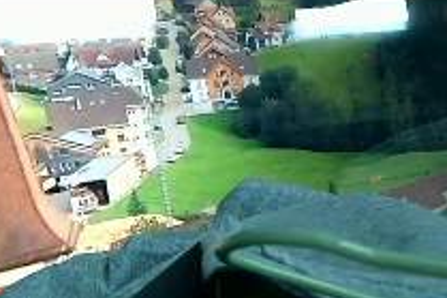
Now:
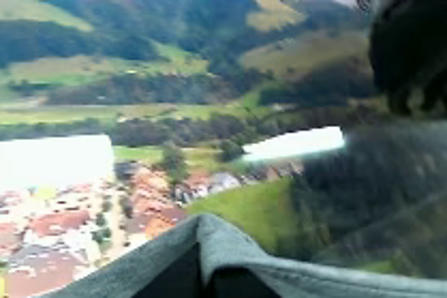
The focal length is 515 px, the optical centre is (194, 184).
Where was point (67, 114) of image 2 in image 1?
out of view
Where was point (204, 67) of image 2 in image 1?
out of view
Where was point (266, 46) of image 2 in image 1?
out of view
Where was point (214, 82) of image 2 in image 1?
out of view
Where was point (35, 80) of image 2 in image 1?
out of view
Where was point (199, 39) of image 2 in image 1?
out of view
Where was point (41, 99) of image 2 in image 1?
out of view
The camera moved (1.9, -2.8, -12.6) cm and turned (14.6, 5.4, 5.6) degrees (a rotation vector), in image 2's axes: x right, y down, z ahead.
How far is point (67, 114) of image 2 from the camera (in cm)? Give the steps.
In image 1: out of view, so can't triangulate
Depth ≈ 58.3 cm
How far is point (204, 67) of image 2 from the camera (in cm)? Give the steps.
In image 1: out of view, so can't triangulate
Depth ≈ 73.4 cm
